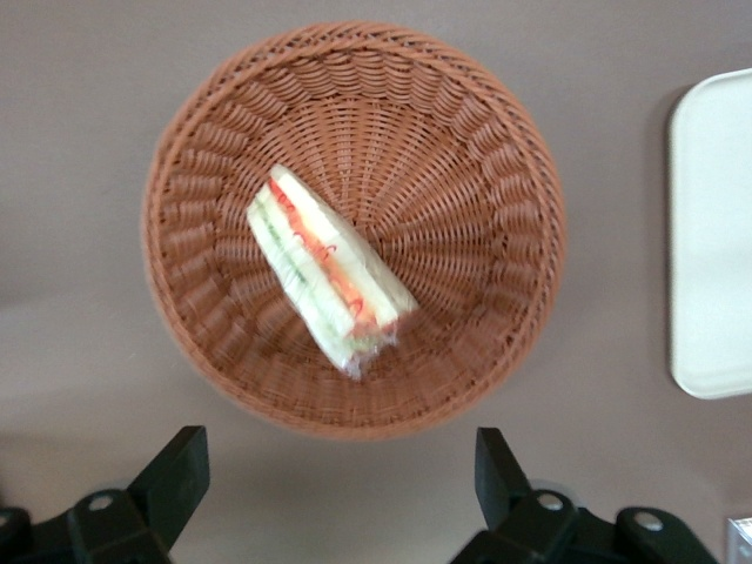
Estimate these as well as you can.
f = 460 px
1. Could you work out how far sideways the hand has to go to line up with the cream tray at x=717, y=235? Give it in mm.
right by 290
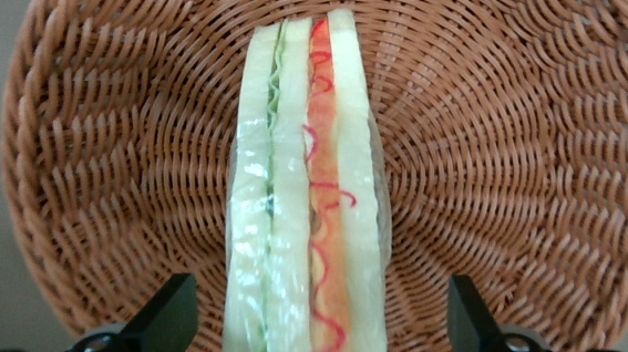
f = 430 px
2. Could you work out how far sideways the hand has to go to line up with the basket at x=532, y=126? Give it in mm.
right by 104
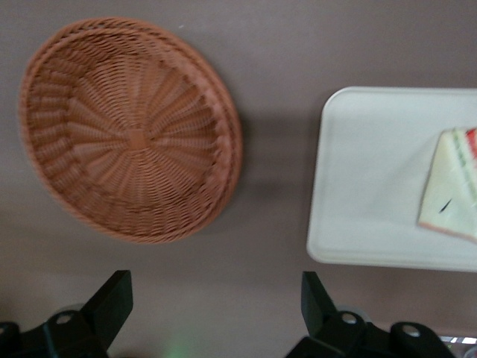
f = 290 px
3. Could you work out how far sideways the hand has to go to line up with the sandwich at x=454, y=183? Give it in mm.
right by 314
